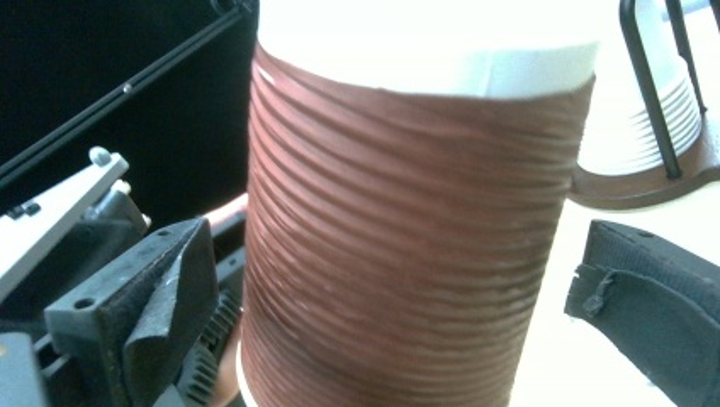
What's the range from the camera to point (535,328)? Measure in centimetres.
22.2
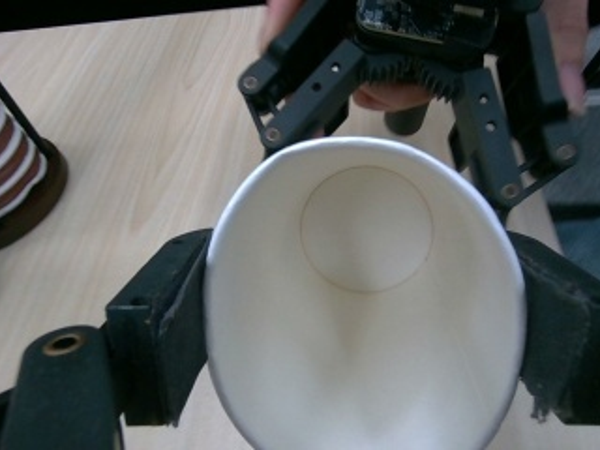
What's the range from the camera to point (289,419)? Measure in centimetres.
8.7
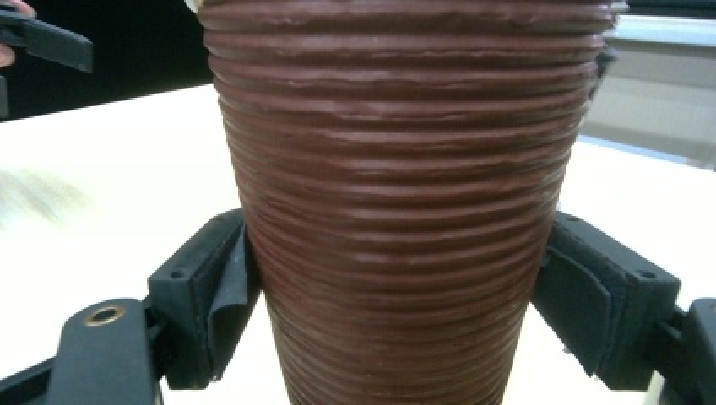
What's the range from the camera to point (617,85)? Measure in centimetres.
133.8
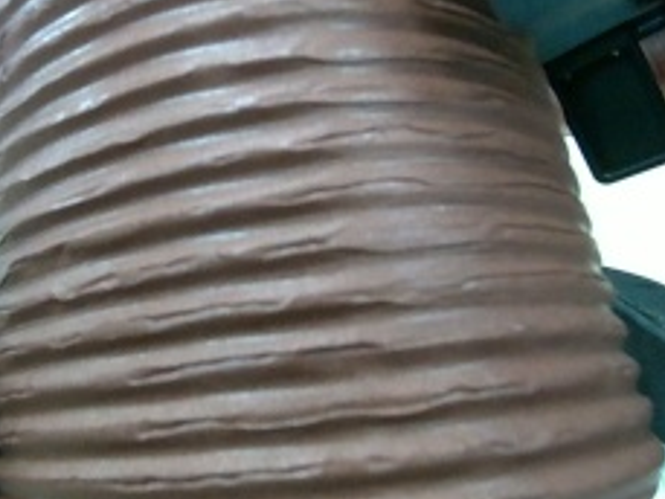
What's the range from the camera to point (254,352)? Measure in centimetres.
5.1
